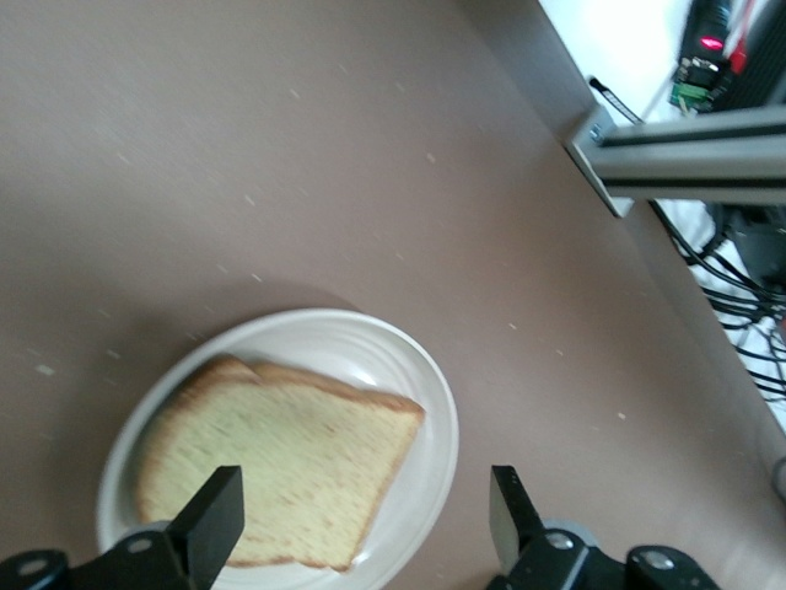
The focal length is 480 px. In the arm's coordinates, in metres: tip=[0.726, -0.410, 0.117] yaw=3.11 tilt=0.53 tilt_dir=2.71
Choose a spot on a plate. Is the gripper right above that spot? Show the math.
Plate: at (350, 347)
Where the gripper would land: (285, 373)
Error right in the picture ≈ 0.042 m
Error up in the picture ≈ 0.002 m
Picture right, in the arm's axes = (cos(yaw), sin(yaw)) = (cos(3.11), sin(3.11)) = (-1.000, 0.032)
Picture up, in the arm's axes = (-sin(yaw), cos(yaw)) = (-0.032, -1.000)
Move = error right × picture right + error up × picture up = 0.042 × (-1.000, 0.032) + 0.002 × (-0.032, -1.000) = (-0.042, -0.001) m
New position = tip + move = (0.726, -0.410) + (-0.042, -0.001) = (0.684, -0.411) m
Length of the move = √((-0.042)² + (-0.001)²) = 0.042 m
Lined up (within 0.02 m)? 0.042 ≥ 0.02, so no
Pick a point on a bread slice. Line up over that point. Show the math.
Bread slice: at (317, 443)
Where the gripper would land: (285, 373)
Error right in the picture ≈ 0.013 m
Error up in the picture ≈ -0.046 m
Picture right, in the arm's axes = (cos(yaw), sin(yaw)) = (cos(3.11), sin(3.11)) = (-1.000, 0.032)
Picture up, in the arm's axes = (-sin(yaw), cos(yaw)) = (-0.032, -1.000)
Move = error right × picture right + error up × picture up = 0.013 × (-1.000, 0.032) + (-0.046) × (-0.032, -1.000) = (-0.012, 0.046) m
New position = tip + move = (0.726, -0.410) + (-0.012, 0.046) = (0.714, -0.364) m
Length of the move = √((-0.012)² + 0.046²) = 0.048 m
Lined up to begin with (within 0.02 m)? 0.048 ≥ 0.02, so no
